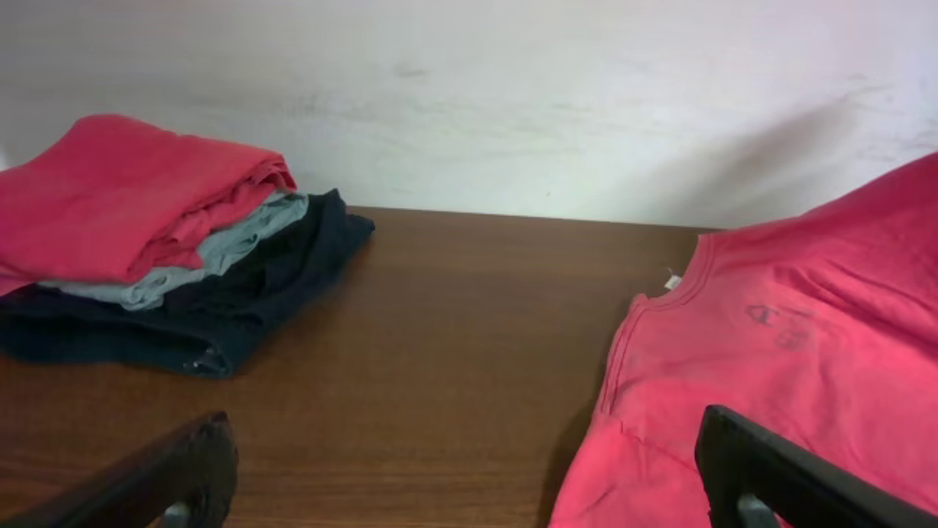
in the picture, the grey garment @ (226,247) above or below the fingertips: above
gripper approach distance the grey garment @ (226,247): 29.3 centimetres
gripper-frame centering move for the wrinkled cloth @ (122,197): 26.4 centimetres to the left / 3.9 centimetres down
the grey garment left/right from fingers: 20.6 centimetres to the left
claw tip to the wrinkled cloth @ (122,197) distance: 38.1 centimetres
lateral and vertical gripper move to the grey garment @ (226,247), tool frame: 20.6 centimetres to the left / 9.0 centimetres down
